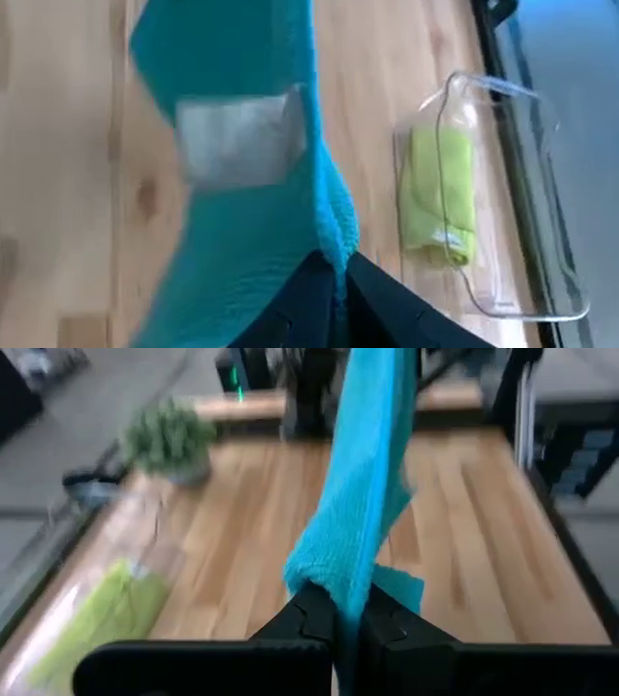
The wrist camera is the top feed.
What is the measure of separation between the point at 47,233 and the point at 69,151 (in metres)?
0.075

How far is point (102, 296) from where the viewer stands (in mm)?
369

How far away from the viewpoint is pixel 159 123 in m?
0.442

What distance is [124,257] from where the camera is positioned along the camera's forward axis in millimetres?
388

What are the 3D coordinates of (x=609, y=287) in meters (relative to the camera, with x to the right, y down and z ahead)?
(1.348, 0.515, 2.087)

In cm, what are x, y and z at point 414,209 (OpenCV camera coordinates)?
(12.4, 4.3, 55.3)

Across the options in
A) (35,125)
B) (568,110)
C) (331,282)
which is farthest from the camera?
(568,110)

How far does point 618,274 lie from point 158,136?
2376 millimetres

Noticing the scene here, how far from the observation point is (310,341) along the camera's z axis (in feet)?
0.206

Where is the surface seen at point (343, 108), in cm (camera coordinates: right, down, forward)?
(4.0, -7.9, 55.9)

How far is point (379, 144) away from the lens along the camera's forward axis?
1.866ft

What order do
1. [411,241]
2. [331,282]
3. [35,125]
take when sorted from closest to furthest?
[331,282]
[35,125]
[411,241]

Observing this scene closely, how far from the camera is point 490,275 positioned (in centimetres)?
58.1

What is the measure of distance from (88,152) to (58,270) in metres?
0.106

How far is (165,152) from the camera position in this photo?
17.15 inches

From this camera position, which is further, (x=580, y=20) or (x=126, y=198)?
(x=580, y=20)

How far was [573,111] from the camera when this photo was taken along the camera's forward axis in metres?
2.366

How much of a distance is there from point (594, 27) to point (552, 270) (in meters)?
2.626

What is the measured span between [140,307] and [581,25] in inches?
116.17

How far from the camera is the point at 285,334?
2.55 inches

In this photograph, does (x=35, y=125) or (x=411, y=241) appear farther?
(x=411, y=241)

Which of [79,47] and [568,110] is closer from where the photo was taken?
[79,47]

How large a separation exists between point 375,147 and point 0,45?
401 mm
